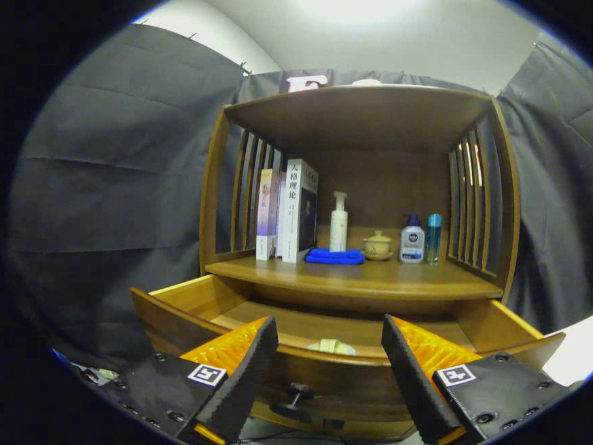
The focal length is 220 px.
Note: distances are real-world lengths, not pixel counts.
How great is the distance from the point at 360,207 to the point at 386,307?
0.34 metres

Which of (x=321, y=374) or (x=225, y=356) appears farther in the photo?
(x=321, y=374)

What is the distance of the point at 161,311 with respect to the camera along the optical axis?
0.22 m

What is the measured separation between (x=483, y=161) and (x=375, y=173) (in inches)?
13.27

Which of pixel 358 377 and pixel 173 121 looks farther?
pixel 173 121

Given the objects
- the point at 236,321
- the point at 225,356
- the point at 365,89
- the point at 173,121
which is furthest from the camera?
the point at 173,121

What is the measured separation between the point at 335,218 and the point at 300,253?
0.442 ft

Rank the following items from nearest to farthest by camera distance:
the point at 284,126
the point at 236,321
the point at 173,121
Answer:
the point at 236,321, the point at 284,126, the point at 173,121

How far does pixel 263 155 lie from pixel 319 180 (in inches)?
7.68

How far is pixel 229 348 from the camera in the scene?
98mm

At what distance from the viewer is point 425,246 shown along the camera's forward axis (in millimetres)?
489

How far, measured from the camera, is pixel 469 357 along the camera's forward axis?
6.0 cm

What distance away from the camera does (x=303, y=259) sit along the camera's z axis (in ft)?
1.71

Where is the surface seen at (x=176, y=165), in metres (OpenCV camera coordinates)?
(-0.569, -0.301, 0.897)

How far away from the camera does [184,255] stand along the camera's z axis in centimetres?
89.1

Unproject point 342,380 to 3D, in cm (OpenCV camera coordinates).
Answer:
(3.1, 15.5, 14.2)

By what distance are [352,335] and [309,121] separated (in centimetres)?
51.2

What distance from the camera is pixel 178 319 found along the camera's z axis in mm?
206

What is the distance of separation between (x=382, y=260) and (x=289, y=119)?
45.1 centimetres

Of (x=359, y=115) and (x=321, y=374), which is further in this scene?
(x=359, y=115)

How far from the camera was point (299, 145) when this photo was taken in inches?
24.77

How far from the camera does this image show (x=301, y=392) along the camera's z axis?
0.501 feet

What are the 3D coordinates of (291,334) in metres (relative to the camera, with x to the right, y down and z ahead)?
(-0.017, 0.221, 0.341)
